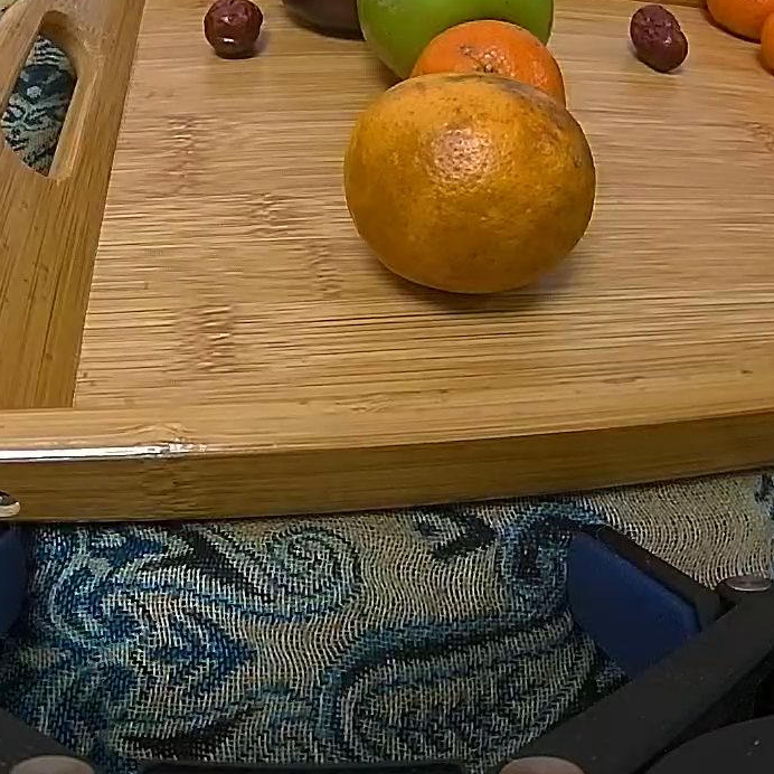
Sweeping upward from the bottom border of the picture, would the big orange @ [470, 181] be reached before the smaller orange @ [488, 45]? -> yes
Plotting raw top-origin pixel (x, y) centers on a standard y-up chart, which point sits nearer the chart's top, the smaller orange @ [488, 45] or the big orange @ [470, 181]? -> the big orange
